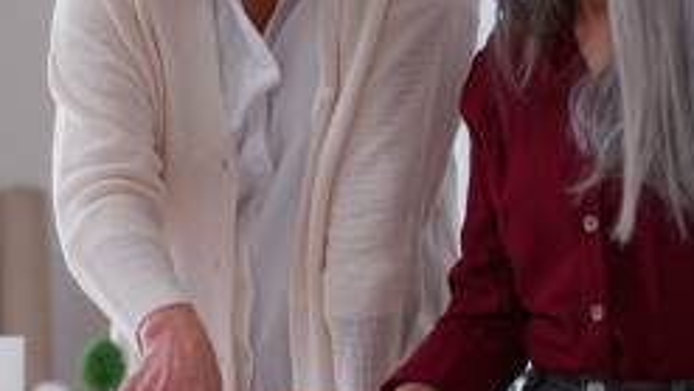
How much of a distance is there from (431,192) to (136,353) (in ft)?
1.34

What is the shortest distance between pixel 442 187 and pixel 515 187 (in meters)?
0.47

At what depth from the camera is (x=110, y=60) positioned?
2.30 meters

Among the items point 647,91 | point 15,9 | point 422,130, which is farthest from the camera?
point 15,9

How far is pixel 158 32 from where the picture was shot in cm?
230

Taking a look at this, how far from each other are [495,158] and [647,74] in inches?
10.1

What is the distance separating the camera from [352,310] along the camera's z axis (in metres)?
2.19

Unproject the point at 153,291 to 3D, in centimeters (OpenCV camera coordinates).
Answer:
(-21, 10, 208)

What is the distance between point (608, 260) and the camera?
71.4 inches

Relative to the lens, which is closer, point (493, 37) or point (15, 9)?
point (493, 37)

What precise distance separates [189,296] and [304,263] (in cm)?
16

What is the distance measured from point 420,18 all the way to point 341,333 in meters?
0.38

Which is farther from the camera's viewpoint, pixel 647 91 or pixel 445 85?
pixel 445 85

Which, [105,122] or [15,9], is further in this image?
[15,9]

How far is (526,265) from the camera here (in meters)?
1.90

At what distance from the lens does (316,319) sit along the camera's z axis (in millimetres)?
2221

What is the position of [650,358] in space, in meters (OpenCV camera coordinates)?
(0.27, 0.15, 1.79)

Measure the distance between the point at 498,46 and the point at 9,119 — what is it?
129 inches

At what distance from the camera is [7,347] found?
4.88 feet

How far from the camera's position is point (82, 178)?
2.23 metres

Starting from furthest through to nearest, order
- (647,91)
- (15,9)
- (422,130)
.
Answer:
(15,9)
(422,130)
(647,91)

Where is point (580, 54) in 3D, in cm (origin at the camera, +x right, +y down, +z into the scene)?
(23, -14, 192)

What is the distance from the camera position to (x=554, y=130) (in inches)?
74.3
